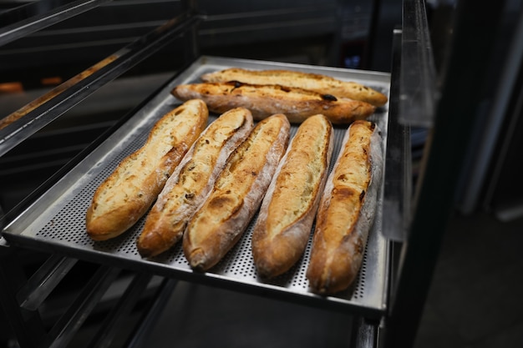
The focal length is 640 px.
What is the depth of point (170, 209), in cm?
92.0
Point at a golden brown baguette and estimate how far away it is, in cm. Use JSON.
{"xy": [274, 101], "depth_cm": 115.7}
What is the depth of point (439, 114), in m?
0.704
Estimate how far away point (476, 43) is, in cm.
67.6
